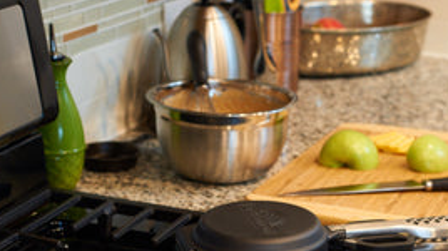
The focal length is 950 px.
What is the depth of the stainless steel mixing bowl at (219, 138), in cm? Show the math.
Opposite edges: (146, 98), (293, 98)
True span ≈ 22.5 cm
Span in the image = 293 − 146 = 147 px
Distance from the camera = focal length × true span ÷ span in the image = 950 × 22.5 ÷ 147 = 145.4 cm
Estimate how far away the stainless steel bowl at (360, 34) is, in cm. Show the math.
Opposite edges: (300, 39), (426, 35)
True span ≈ 27.4 cm
Span in the image = √((426 − 300)² + (39 − 35)²) = 126 px
Distance from the camera = focal length × true span ÷ span in the image = 950 × 27.4 ÷ 126 = 206.6 cm
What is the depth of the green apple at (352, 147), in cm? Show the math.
Opposite edges: (319, 152), (378, 158)
True span ≈ 9.9 cm
Span in the image = √((378 − 319)² + (158 − 152)²) = 59 px
Distance from the camera = focal length × true span ÷ span in the image = 950 × 9.9 ÷ 59 = 159.4 cm
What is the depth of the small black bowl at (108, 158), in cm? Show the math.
Opposite edges: (84, 155), (139, 155)
True span ≈ 9.0 cm
Span in the image = 139 − 84 = 55 px
Distance from the camera = focal length × true span ÷ span in the image = 950 × 9.0 ÷ 55 = 155.5 cm
